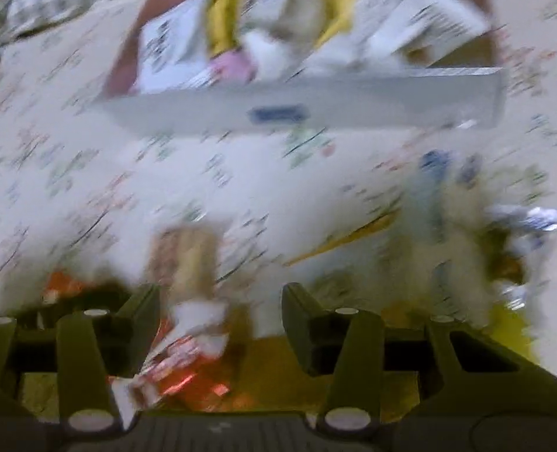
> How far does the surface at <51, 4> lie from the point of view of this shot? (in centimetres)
40.7 cm.
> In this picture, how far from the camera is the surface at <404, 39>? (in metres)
0.191 m.
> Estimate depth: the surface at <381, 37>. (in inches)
7.7 in.
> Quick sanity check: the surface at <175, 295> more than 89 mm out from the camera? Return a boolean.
True
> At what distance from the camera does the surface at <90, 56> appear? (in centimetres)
36.9 cm.
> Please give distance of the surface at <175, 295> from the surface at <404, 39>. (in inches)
6.8 in.
